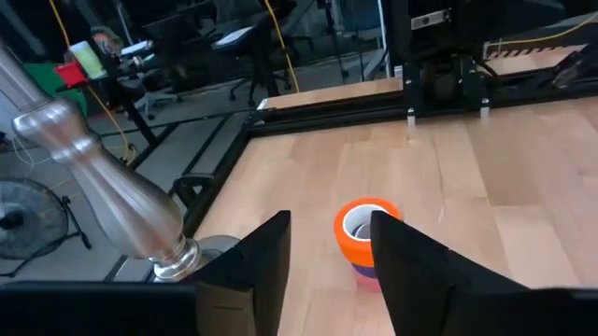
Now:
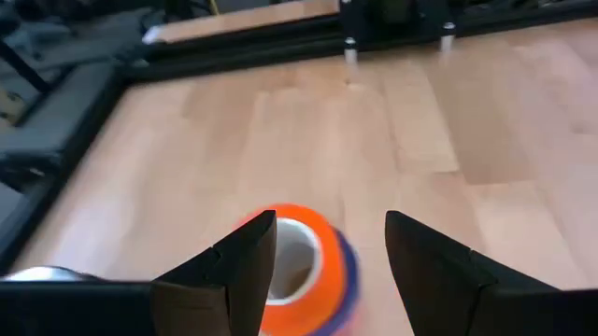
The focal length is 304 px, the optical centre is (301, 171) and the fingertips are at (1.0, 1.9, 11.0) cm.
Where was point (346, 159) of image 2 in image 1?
[405, 188]
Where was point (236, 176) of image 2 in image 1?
[328, 197]
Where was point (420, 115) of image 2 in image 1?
[461, 161]
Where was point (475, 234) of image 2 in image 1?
[495, 238]
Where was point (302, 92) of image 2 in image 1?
[375, 144]
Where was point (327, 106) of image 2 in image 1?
[393, 154]
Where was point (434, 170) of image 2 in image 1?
[469, 196]
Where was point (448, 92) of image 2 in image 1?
[484, 146]
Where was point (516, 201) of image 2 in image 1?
[528, 218]
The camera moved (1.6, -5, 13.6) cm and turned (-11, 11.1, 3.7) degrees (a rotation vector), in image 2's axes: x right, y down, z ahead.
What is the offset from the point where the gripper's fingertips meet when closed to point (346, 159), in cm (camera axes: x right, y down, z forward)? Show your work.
In image 1: (405, 188)
Lens distortion: small
Corrected for the turn = (405, 188) rotated by (11, -11.1, -3.7) degrees = (342, 125)
Shift in y = 125 − 159 = -34 px
Pixels from centre = 125 − 171 = -46 px
Depth = (focal length × move down − pixels from centre × move ahead) / shift = (304 × (-5) − (-46) × 13.6) / (-34) = (-1520 − (-625.6)) / (-34) = -894.4 / (-34) = 26.3 cm
Right of the camera = (x − centre x) × depth / focal length = (346 − 301) × 26.3 / 304 = 3.9 cm
Down from the camera = (y − centre y) × depth / focal length = (159 − 171) × 26.3 / 304 = -1.0 cm
From the fingertips = (right, down, depth) − fingertips = (3.9, -1.0, 26.3) − (1.0, 1.9, 11.0) = (2.9, -2.9, 15.3) cm
Is that point where the fingertips would close? no
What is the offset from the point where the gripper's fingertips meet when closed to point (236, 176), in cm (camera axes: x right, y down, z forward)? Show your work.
In image 1: (328, 197)
Lens distortion: small
Corrected for the turn = (328, 197) rotated by (11, -11.1, -3.7) degrees = (268, 138)
Shift in y = 138 − 176 = -38 px
Pixels from centre = 138 − 171 = -33 px
Depth = (focal length × move down − pixels from centre × move ahead) / shift = (304 × (-5) − (-33) × 13.6) / (-38) = (-1520 − (-448.8)) / (-38) = -1071.2 / (-38) = 28.2 cm
Right of the camera = (x − centre x) × depth / focal length = (236 − 301) × 28.2 / 304 = -6.0 cm
Down from the camera = (y − centre y) × depth / focal length = (176 − 171) × 28.2 / 304 = 0.5 cm
From the fingertips = (right, down, depth) − fingertips = (-6.0, 0.5, 28.2) − (1.0, 1.9, 11.0) = (-7.0, -1.4, 17.2) cm
Is that point where the fingertips would close? no
